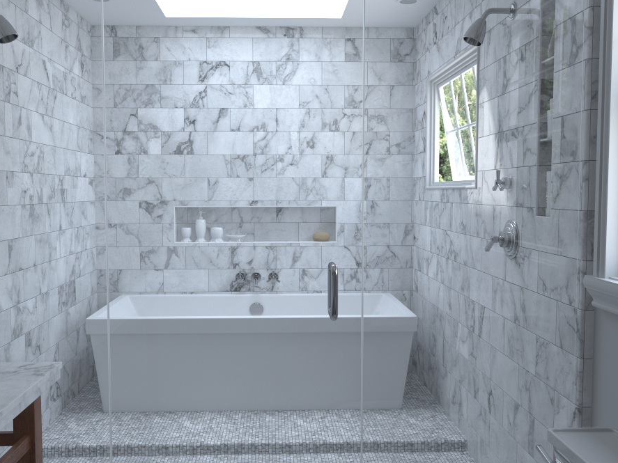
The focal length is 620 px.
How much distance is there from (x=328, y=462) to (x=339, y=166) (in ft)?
10.3

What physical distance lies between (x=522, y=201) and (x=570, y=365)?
1.38 meters

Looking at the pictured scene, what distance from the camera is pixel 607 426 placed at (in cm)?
196

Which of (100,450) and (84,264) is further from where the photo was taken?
(84,264)

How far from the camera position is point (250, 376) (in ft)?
16.2

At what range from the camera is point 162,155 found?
636cm

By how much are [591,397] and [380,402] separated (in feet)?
10.5

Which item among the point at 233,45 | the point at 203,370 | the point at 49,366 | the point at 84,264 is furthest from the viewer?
the point at 233,45

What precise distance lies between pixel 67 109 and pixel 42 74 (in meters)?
0.41

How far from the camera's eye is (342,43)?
697cm

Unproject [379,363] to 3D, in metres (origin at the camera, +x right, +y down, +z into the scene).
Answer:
(0.59, 1.10, 5.18)

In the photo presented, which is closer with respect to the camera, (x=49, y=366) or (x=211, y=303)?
(x=49, y=366)

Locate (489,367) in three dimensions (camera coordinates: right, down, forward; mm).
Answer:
(1386, 1045, 4793)

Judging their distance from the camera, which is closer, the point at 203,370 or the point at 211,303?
the point at 203,370

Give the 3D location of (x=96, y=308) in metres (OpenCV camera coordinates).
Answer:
(-2.03, 0.73, 5.86)

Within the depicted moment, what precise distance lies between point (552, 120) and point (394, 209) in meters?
1.81

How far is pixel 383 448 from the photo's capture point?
15.2 ft

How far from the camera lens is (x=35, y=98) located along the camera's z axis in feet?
18.7

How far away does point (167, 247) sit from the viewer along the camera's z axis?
6013mm

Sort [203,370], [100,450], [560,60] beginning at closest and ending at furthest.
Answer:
[100,450]
[203,370]
[560,60]

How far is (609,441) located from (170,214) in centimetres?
501

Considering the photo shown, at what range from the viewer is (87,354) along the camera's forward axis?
555cm

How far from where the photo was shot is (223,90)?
21.8 feet
